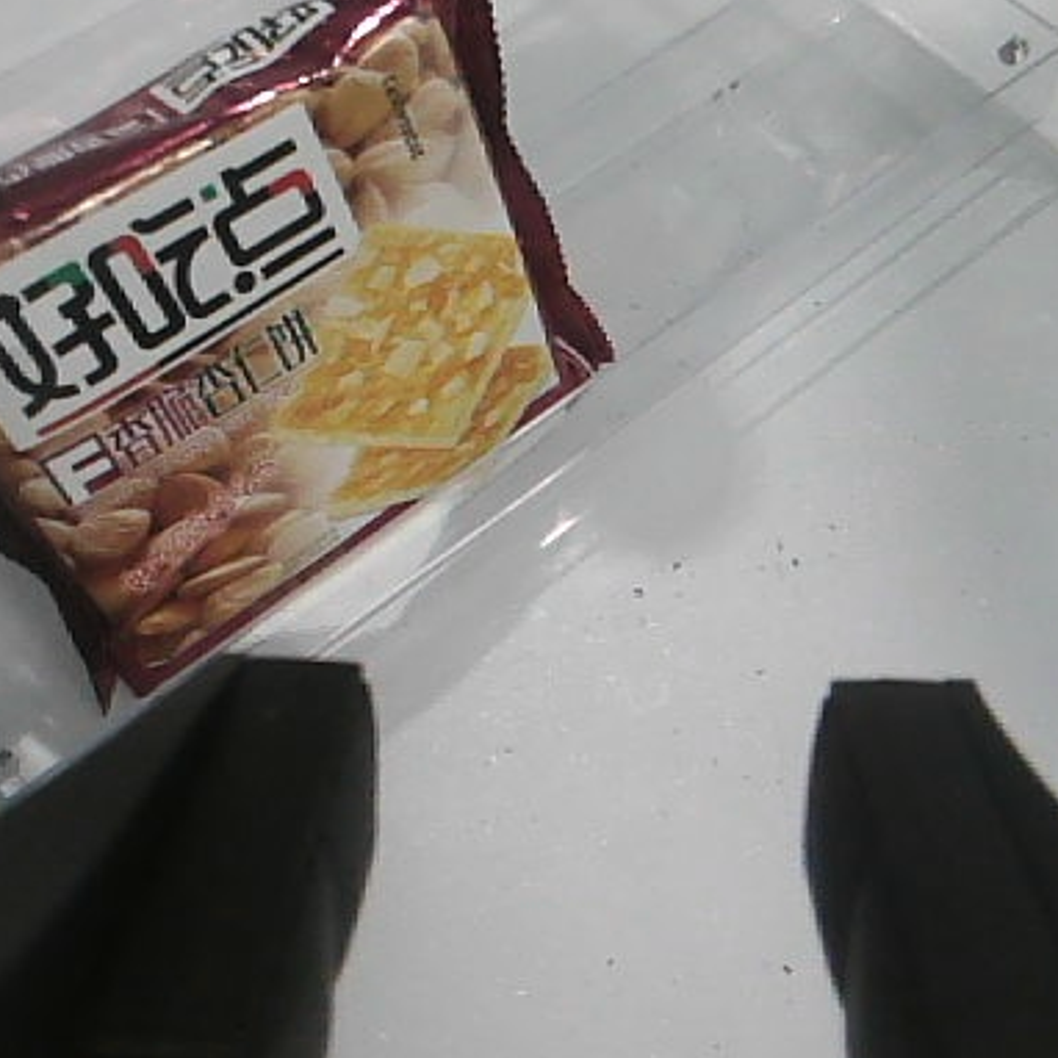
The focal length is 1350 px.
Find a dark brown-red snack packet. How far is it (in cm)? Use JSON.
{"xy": [192, 342], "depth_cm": 27.0}
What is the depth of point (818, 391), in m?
0.38
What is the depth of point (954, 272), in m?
0.40
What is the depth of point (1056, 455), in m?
0.36
